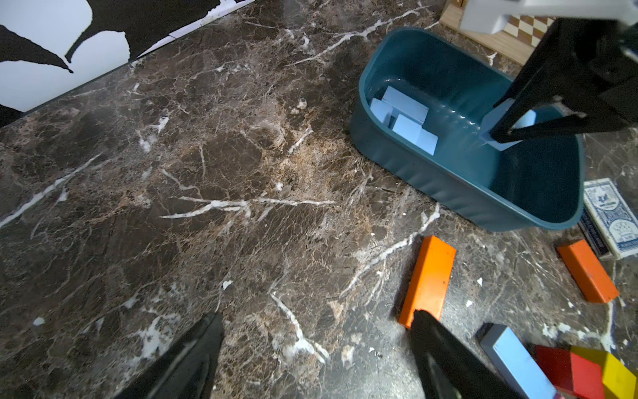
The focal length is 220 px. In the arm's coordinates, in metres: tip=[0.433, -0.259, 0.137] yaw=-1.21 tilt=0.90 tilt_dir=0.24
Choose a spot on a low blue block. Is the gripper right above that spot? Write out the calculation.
Low blue block: at (521, 373)
Where the gripper would land: (294, 309)
Gap right in the image ≈ 0.208 m
Gap up in the image ≈ -0.052 m
Image right, in the arm's axes = (cos(yaw), sin(yaw)) = (cos(-1.21), sin(-1.21)) = (0.353, -0.936)
Image up, in the arm's axes = (-sin(yaw), cos(yaw)) = (0.936, 0.353)
Move = gap right × image right + gap up × image up = 0.208 × (0.353, -0.936) + (-0.052) × (0.936, 0.353) = (0.025, -0.213) m
Target = tip + move = (0.433, -0.259) + (0.025, -0.213) = (0.458, -0.472) m
Distance to move = √(0.025² + (-0.213)²) = 0.214 m
Lined up (within 0.02 m)? 0.214 ≥ 0.02, so no
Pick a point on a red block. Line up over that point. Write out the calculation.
Red block: at (572, 373)
Where the gripper would land: (294, 309)
Gap right in the image ≈ 0.245 m
Gap up in the image ≈ -0.050 m
Image right, in the arm's axes = (cos(yaw), sin(yaw)) = (cos(-1.21), sin(-1.21)) = (0.353, -0.936)
Image up, in the arm's axes = (-sin(yaw), cos(yaw)) = (0.936, 0.353)
Move = gap right × image right + gap up × image up = 0.245 × (0.353, -0.936) + (-0.050) × (0.936, 0.353) = (0.040, -0.247) m
Target = tip + move = (0.433, -0.259) + (0.040, -0.247) = (0.473, -0.506) m
Distance to move = √(0.040² + (-0.247)²) = 0.250 m
Lined up already (within 0.02 m)? 0.250 ≥ 0.02, so no
